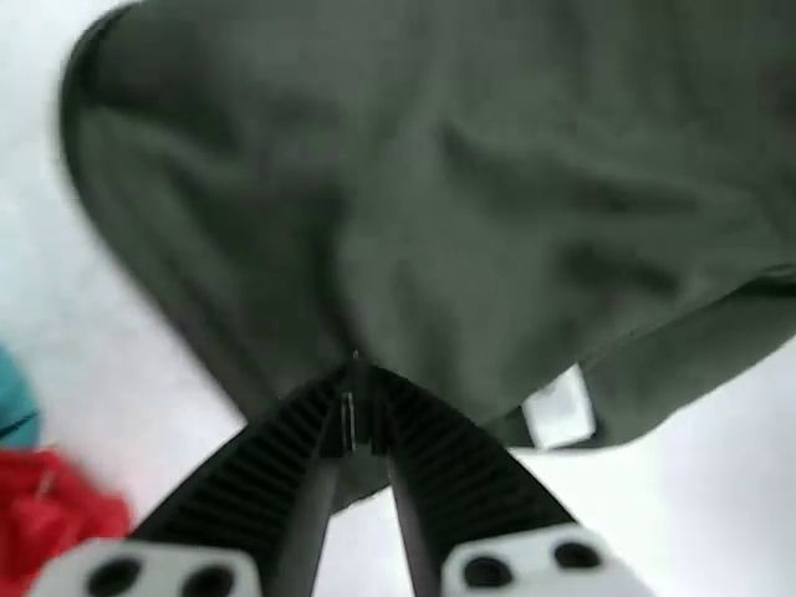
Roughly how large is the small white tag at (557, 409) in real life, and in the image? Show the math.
Physical span ≈ 1.8 cm
Endpoints: (526, 420), (589, 399)
Span in pixels = √((589 - 526)² + (420 - 399)²) = 66 px
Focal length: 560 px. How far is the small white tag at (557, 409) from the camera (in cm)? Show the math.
Distance from the camera = focal length × physical span / span in pixels = 560 × 1.8 / 66 = 15.3 cm
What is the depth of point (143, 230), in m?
0.16
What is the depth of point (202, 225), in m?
0.16
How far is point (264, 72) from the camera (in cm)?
15.0
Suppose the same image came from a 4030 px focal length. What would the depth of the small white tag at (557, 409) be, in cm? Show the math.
Distance from the camera = focal length × physical span / span in pixels = 4030 × 1.8 / 66 = 109.9 cm
